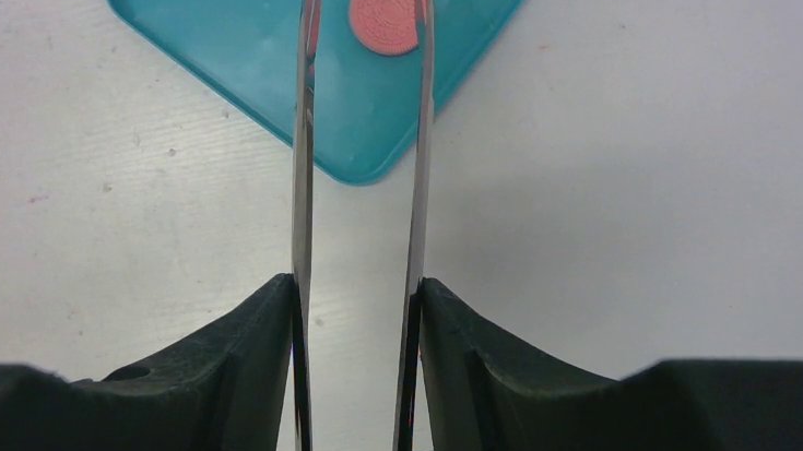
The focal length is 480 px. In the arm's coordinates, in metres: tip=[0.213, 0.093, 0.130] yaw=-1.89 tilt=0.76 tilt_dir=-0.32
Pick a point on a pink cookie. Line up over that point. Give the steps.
Pink cookie: at (385, 11)
Spot straight below the gripper: (357, 232)
Error right in the picture ≈ 0.015 m
Error up in the picture ≈ 0.121 m
Picture right, in the arm's axes = (cos(yaw), sin(yaw)) = (cos(-1.89), sin(-1.89)) = (-0.314, -0.949)
Picture up, in the arm's axes = (-sin(yaw), cos(yaw)) = (0.949, -0.314)
Move = error right × picture right + error up × picture up = 0.015 × (-0.314, -0.949) + 0.121 × (0.949, -0.314) = (0.110, -0.052) m
Goal = tip + move = (0.213, 0.093) + (0.110, -0.052) = (0.323, 0.041) m
Distance to move = √(0.110² + (-0.052)²) = 0.122 m
Lined up before moving (within 0.02 m)? 0.122 ≥ 0.02, so no
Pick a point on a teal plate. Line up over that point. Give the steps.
Teal plate: at (232, 42)
Spot straight below the gripper: (357, 232)
Error right in the picture ≈ -0.070 m
Error up in the picture ≈ 0.105 m
Picture right, in the arm's axes = (cos(yaw), sin(yaw)) = (cos(-1.89), sin(-1.89)) = (-0.314, -0.949)
Picture up, in the arm's axes = (-sin(yaw), cos(yaw)) = (0.949, -0.314)
Move = error right × picture right + error up × picture up = -0.070 × (-0.314, -0.949) + 0.105 × (0.949, -0.314) = (0.122, 0.033) m
Goal = tip + move = (0.213, 0.093) + (0.122, 0.033) = (0.335, 0.126) m
Distance to move = √(0.122² + 0.033²) = 0.126 m
Lined up before moving (within 0.02 m)? 0.126 ≥ 0.02, so no
